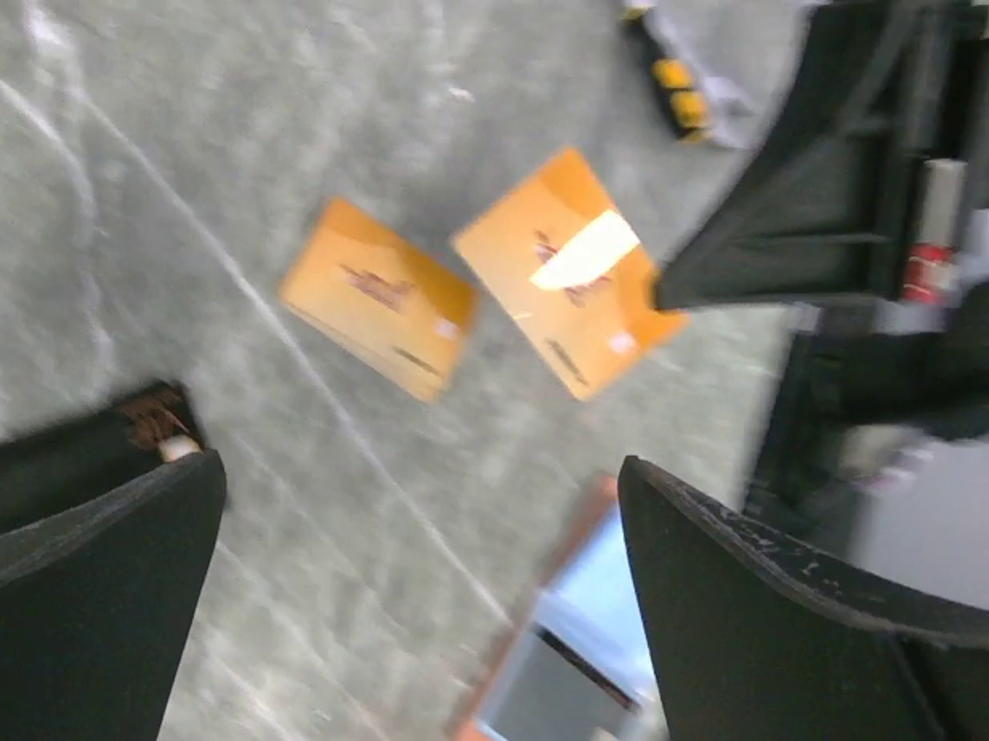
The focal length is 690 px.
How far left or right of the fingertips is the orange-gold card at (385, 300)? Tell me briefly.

It comes to 23 millimeters to the left.

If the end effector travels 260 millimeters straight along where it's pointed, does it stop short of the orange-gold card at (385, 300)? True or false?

false

